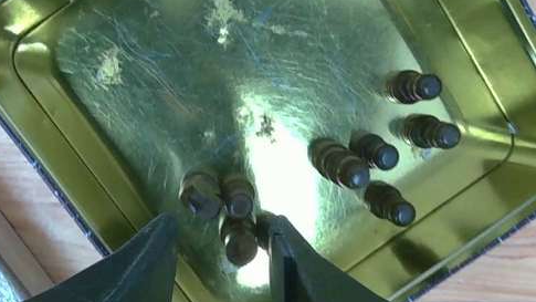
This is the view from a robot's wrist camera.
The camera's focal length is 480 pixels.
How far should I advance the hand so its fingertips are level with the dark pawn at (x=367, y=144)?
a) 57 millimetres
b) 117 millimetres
a

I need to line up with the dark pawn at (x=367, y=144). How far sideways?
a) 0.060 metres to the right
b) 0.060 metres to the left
a

